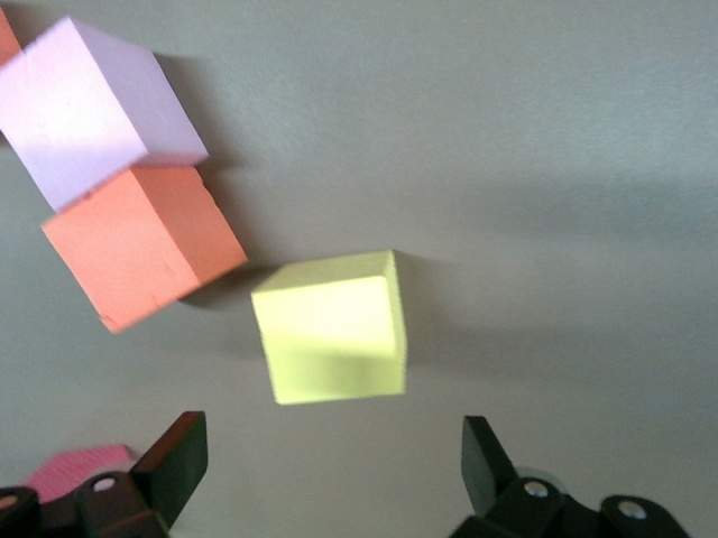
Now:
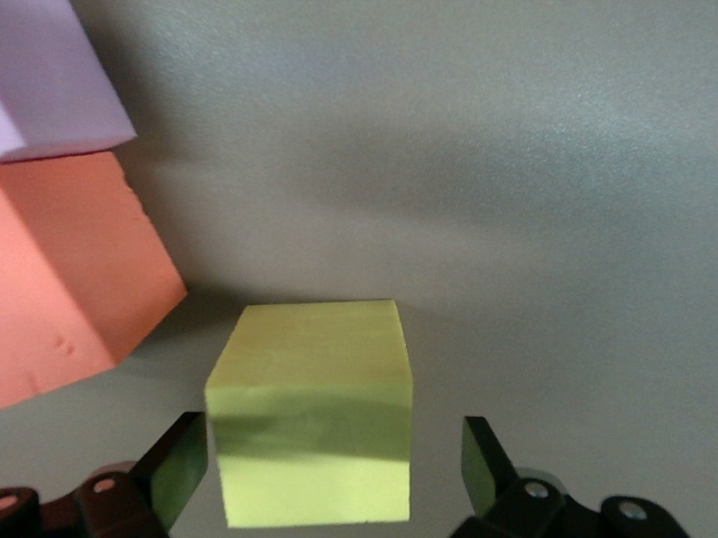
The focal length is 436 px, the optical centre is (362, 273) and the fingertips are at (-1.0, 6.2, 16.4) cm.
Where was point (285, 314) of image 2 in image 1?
[312, 263]
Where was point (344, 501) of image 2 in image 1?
[353, 377]
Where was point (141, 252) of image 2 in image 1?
[215, 227]
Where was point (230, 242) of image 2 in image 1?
[272, 220]
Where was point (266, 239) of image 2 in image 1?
[296, 215]
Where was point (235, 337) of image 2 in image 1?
[276, 276]
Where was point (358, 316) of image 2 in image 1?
[362, 258]
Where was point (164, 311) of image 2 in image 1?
[230, 263]
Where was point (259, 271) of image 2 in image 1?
[294, 240]
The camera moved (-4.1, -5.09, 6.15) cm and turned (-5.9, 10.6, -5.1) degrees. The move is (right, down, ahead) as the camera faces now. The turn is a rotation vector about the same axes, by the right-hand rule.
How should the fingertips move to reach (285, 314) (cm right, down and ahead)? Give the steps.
In image 1: (312, 263)
Lens distortion: small
Corrected for the turn = (312, 263) rotated by (5.9, -10.6, 5.1) degrees = (230, 208)
Shift in y = 208 - 314 = -106 px
Pixels from centre = 208 - 273 = -65 px
Depth = (focal length * move down - pixels from centre * move ahead) / shift = (436 * (-5.09) - (-65) * 6.15) / (-106) = (-2219.24 - (-399.75)) / (-106) = -1819.49 / (-106) = 17.2 cm
Right of the camera = (x - centre x) * depth / focal length = (285 - 362) * 17.2 / 436 = -3.0 cm
Down from the camera = (y - centre y) * depth / focal length = (314 - 273) * 17.2 / 436 = 1.6 cm
From the fingertips = (right, down, depth) - fingertips = (-3.0, 1.6, 17.2) - (-1.0, 6.2, 16.4) = (-2.0, -4.6, 0.8) cm
Between the fingers? no
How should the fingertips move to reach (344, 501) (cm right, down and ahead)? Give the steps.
In image 1: (353, 377)
Lens distortion: small
Corrected for the turn = (353, 377) rotated by (5.9, -10.6, 5.1) degrees = (265, 327)
Shift in y = 327 - 501 = -174 px
Pixels from centre = 327 - 273 = 54 px
Depth = (focal length * move down - pixels from centre * move ahead) / shift = (436 * (-5.09) - 54 * 6.15) / (-174) = (-2219.24 - 332.1) / (-174) = -2551.34 / (-174) = 14.7 cm
Right of the camera = (x - centre x) * depth / focal length = (344 - 362) * 14.7 / 436 = -0.6 cm
Down from the camera = (y - centre y) * depth / focal length = (501 - 273) * 14.7 / 436 = 7.7 cm
From the fingertips = (right, down, depth) - fingertips = (-0.6, 7.7, 14.7) - (-1.0, 6.2, 16.4) = (0.4, 1.5, -1.7) cm
Between the fingers? maybe
